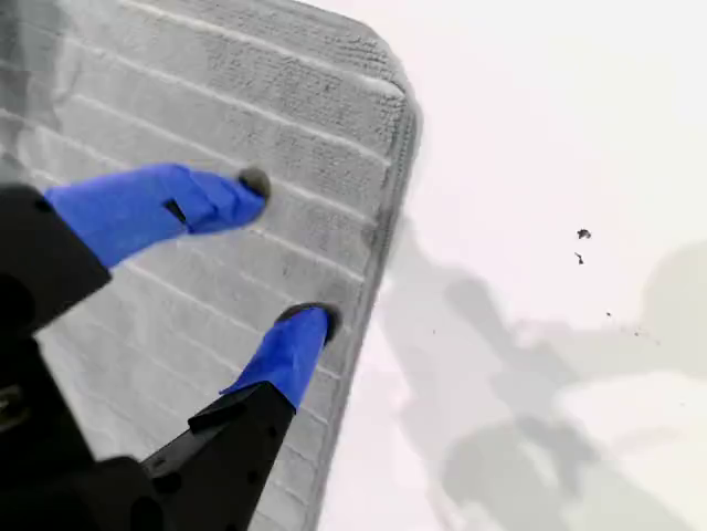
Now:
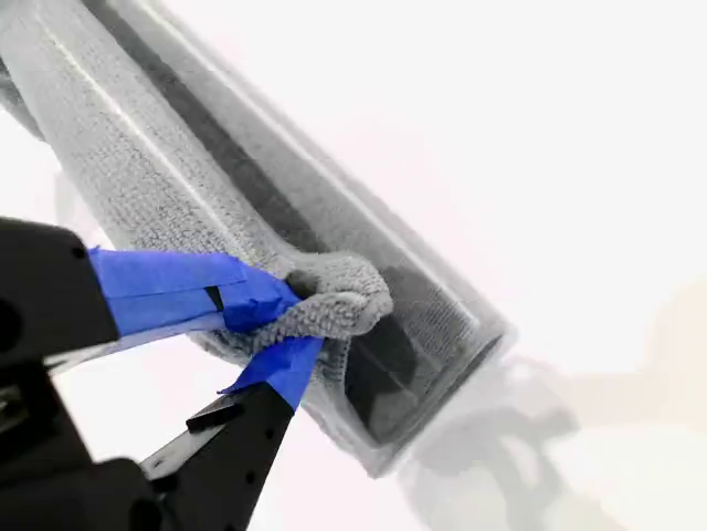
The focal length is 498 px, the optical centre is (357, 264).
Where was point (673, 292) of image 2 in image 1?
[498, 412]
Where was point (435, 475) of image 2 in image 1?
out of view
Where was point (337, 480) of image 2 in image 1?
out of view
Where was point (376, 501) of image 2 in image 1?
out of view
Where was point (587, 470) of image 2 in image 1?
out of view
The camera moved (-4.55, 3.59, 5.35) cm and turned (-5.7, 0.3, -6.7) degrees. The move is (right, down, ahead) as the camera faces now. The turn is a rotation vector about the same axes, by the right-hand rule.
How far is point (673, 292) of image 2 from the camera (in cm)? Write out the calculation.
In image 1: (498, 412)
Lens distortion: small
With the camera's turn undone = (498, 412) rotated by (5.7, -0.3, 6.7) degrees = (477, 374)
Disparity in x = 477 − 673 = -196 px
Pixels from centre = 477 − 357 = 120 px
Depth = (focal length × move right − pixels from centre × move ahead) ÷ disparity = (498 × (-4.55) − 120 × 5.35) ÷ (-196) = (-2265.9 − 642) ÷ (-196) = -2907.9 ÷ (-196) = 14.8 cm
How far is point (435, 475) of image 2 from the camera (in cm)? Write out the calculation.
In image 1: out of view, so can't triangulate
Depth ≈ 21.0 cm
